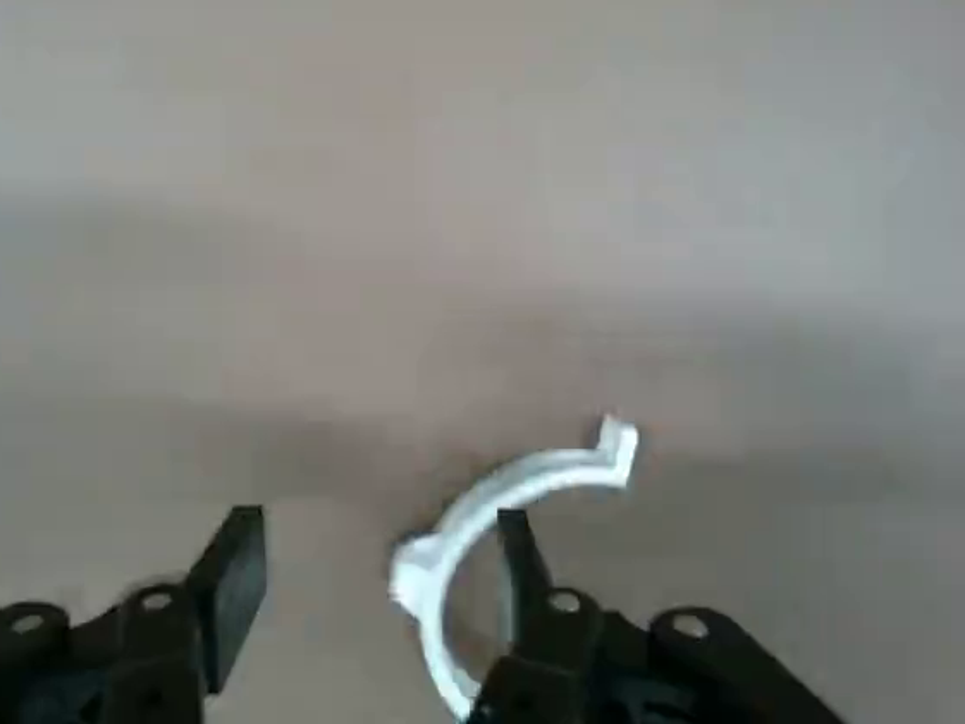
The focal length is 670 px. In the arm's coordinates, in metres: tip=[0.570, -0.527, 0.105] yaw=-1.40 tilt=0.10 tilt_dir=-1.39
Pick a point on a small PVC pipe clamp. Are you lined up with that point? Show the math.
Small PVC pipe clamp: at (424, 561)
Going straight down, the gripper lands at: (373, 414)
Offset right in the image ≈ 0.017 m
Offset up in the image ≈ -0.052 m
Image right, in the arm's axes = (cos(yaw), sin(yaw)) = (cos(-1.40), sin(-1.40)) = (0.170, -0.985)
Image up, in the arm's axes = (-sin(yaw), cos(yaw)) = (0.985, 0.170)
Move = offset right × image right + offset up × image up = 0.017 × (0.170, -0.985) + (-0.052) × (0.985, 0.170) = (-0.048, -0.026) m
Target = tip + move = (0.570, -0.527) + (-0.048, -0.026) = (0.522, -0.553) m
Distance to move = √((-0.048)² + (-0.026)²) = 0.055 m
Lined up (within 0.02 m)? 0.055 ≥ 0.02, so no
